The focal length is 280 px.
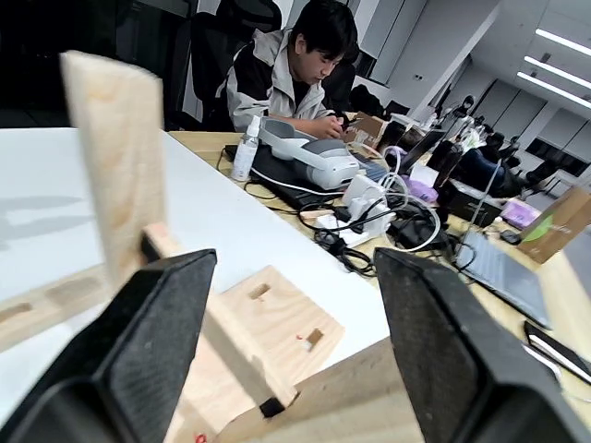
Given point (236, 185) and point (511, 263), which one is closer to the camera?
point (236, 185)

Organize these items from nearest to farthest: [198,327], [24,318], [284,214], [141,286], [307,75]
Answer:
[141,286], [198,327], [24,318], [284,214], [307,75]

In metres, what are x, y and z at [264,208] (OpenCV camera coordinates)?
(-0.061, -0.060, 0.563)

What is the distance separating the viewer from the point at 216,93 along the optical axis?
1.188m

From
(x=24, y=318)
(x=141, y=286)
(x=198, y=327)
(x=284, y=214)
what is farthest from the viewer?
(x=284, y=214)

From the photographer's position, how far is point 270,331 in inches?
11.88

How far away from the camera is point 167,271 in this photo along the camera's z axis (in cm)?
7.0

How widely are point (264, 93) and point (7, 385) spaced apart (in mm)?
1029

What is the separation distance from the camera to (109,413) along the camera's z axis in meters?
0.052

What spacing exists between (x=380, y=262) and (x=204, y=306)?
6.2 centimetres

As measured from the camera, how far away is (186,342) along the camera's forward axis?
78 mm

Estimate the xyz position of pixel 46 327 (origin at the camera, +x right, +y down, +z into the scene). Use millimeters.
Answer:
(-215, 78, 242)

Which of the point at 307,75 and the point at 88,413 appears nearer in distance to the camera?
the point at 88,413

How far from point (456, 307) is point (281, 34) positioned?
1.251 m

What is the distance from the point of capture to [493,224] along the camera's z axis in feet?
3.980

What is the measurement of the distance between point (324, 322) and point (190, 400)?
0.165 meters

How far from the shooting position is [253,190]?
24.64 inches

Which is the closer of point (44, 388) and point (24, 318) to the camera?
point (44, 388)

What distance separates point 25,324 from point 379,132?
1.385 m

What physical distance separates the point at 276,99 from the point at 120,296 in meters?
1.144

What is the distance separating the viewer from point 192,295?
8.2 cm

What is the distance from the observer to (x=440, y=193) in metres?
1.141

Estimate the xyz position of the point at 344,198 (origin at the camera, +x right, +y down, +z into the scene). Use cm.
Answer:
(12.0, -9.4, 67.5)
